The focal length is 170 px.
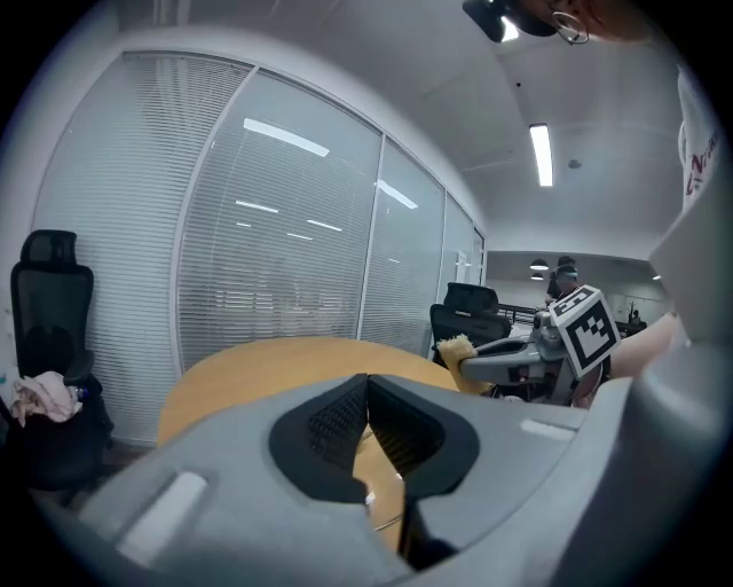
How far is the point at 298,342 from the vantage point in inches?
33.32

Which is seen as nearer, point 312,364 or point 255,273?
point 312,364

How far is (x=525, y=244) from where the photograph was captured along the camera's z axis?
2.712 meters

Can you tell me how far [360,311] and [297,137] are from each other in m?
1.232

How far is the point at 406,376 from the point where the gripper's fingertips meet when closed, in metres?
0.600

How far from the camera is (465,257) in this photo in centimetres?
246.3

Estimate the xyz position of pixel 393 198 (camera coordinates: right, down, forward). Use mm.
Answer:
(230, -764, 1345)

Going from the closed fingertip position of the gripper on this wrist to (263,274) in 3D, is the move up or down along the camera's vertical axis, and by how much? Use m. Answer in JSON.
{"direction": "up", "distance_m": 0.134}

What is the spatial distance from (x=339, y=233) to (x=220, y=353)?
0.917 m

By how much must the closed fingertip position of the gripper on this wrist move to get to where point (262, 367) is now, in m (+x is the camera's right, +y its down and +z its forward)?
(-0.377, 0.225, 0.425)

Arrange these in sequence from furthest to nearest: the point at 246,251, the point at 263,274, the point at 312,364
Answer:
the point at 263,274
the point at 246,251
the point at 312,364

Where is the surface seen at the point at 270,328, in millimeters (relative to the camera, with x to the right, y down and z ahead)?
(-527, 215, 876)

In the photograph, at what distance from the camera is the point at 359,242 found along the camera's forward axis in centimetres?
118.3

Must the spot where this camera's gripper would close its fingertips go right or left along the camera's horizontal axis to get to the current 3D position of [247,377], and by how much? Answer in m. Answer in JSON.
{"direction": "left", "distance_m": 0.383}

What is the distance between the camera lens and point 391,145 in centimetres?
128.1

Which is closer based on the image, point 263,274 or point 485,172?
point 263,274

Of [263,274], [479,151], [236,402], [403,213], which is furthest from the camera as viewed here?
[479,151]

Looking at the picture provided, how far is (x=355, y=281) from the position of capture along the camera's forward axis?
1198 millimetres

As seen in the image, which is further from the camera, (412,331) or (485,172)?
(485,172)

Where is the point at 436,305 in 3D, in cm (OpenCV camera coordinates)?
(48.4, 10.8, 112.8)

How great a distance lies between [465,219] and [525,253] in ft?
5.988

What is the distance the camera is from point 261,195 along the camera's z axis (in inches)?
30.18

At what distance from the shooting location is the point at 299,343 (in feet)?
2.750

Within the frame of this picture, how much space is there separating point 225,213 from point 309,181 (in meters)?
0.512

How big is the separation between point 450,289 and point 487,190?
12.159 feet

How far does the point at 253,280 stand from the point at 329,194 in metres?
0.686

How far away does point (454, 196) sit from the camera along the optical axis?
2.058 m
